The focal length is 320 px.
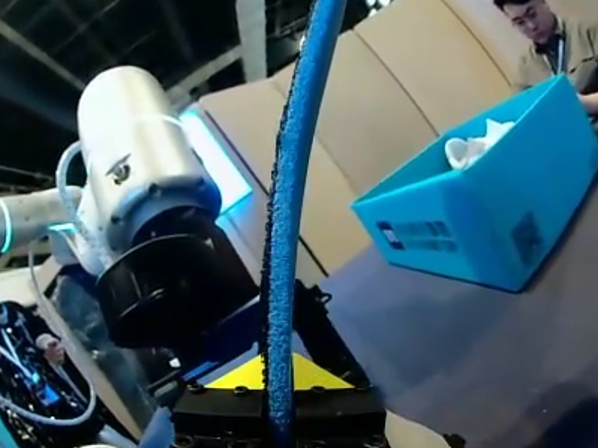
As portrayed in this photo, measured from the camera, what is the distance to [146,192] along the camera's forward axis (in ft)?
0.612

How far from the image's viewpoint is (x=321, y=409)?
7.1cm

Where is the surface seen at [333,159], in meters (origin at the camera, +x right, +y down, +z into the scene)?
(0.254, -0.473, 2.274)

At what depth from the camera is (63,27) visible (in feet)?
8.032

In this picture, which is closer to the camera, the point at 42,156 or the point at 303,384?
the point at 303,384

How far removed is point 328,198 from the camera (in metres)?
2.107

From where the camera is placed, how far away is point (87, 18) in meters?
2.605

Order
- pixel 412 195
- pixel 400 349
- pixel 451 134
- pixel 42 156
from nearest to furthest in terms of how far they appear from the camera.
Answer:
pixel 400 349
pixel 412 195
pixel 451 134
pixel 42 156

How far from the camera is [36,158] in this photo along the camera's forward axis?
3709 millimetres

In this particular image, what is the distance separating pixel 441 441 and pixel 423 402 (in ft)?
0.484

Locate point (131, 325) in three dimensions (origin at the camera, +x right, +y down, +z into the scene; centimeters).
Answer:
(-7.5, 4.5, 12.1)

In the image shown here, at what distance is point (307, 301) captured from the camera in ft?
0.581

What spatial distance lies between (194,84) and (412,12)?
394.4 centimetres

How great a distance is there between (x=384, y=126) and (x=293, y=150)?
2376mm

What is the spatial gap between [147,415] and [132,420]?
19.2 centimetres

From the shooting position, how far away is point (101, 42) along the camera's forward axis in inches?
121.13

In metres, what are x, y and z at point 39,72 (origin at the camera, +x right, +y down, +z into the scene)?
(-3.293, -2.039, 2.686)

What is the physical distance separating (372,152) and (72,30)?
12.480 feet

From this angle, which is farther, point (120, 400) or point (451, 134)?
point (120, 400)

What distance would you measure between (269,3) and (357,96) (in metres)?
3.407

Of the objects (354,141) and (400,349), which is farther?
(354,141)

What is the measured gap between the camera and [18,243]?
39.8cm

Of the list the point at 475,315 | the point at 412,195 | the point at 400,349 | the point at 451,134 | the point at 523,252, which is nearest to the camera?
the point at 523,252
